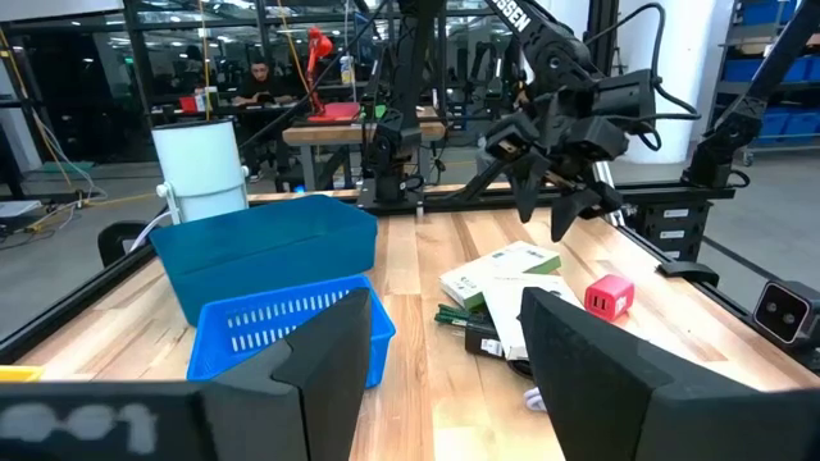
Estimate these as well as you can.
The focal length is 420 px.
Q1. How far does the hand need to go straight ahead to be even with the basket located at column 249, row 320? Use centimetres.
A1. To be level with the basket located at column 249, row 320, the gripper must still advance 24.4 cm.

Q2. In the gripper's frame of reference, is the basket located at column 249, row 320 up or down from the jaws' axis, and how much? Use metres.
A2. For the arm to point straight at the basket located at column 249, row 320, its up/down shift in the gripper's frame is 0.155 m down.

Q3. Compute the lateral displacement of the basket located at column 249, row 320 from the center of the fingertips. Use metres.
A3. The horizontal offset in the image from the tool tip to the basket located at column 249, row 320 is 0.166 m to the left.

